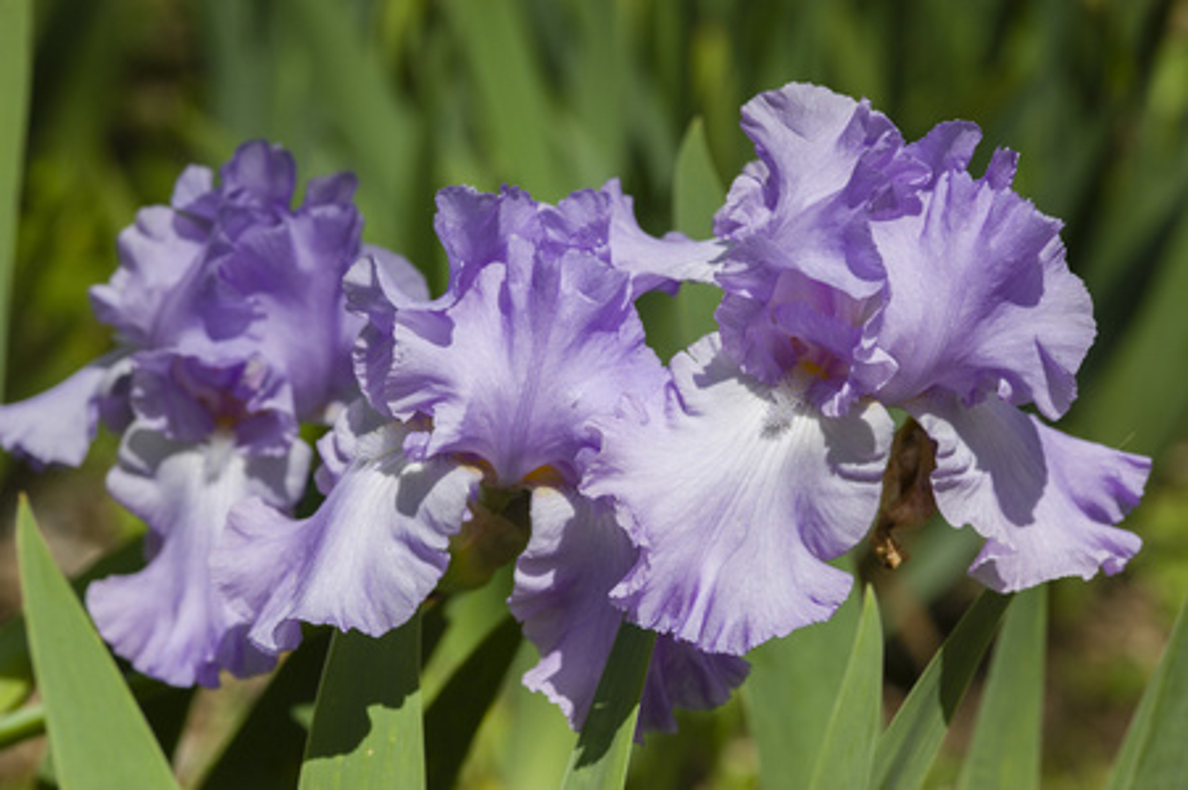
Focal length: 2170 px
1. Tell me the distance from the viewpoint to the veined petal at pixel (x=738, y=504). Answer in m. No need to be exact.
0.53
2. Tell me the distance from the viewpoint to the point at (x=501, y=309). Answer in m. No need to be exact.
0.55
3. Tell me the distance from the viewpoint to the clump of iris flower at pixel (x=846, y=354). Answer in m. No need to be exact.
0.55
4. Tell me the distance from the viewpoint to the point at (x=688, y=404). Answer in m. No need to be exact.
0.55
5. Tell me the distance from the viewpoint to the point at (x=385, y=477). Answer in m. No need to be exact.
0.56
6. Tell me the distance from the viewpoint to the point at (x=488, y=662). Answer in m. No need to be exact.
0.65
